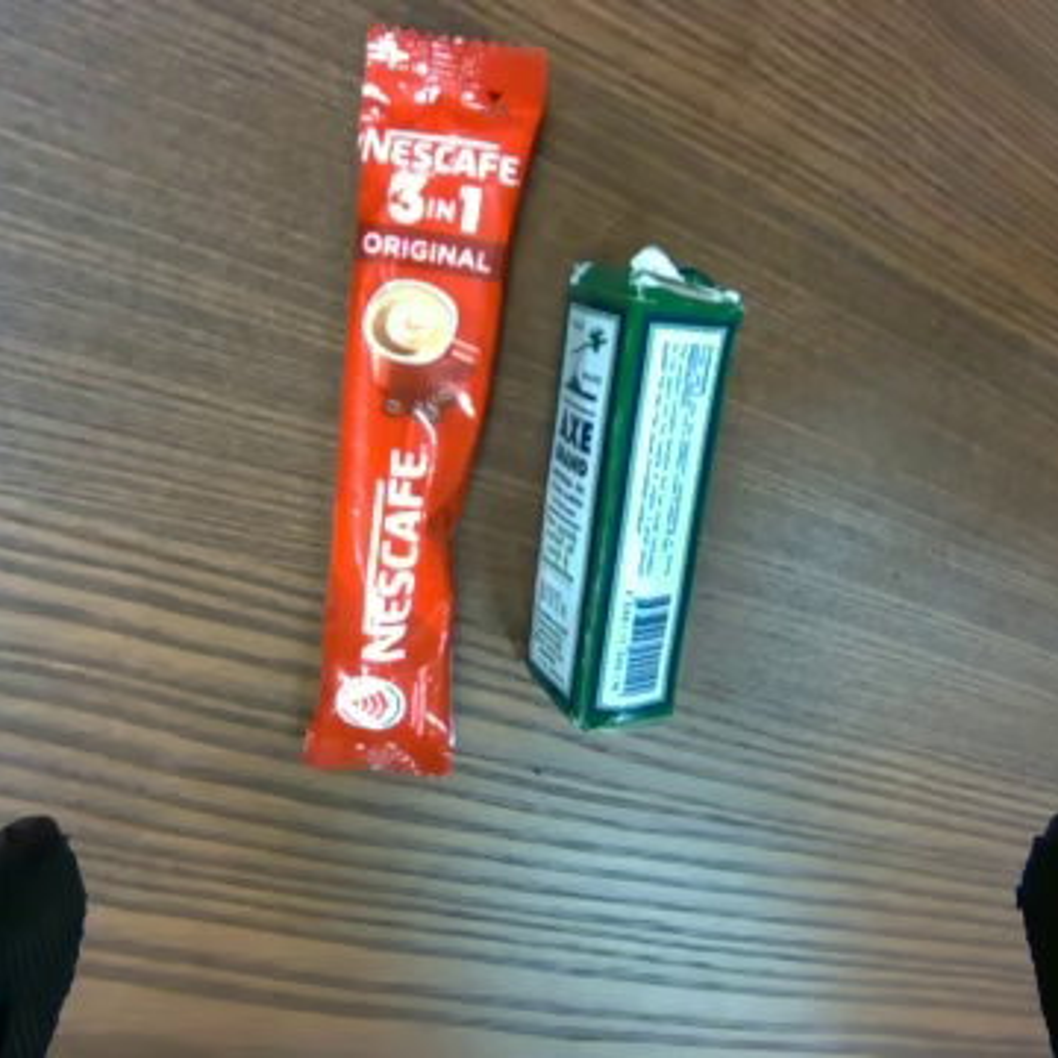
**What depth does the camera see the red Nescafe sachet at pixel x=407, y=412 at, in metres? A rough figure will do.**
~0.20 metres

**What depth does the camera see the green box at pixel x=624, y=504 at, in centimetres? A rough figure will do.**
~19 centimetres

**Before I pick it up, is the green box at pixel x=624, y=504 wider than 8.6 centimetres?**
no

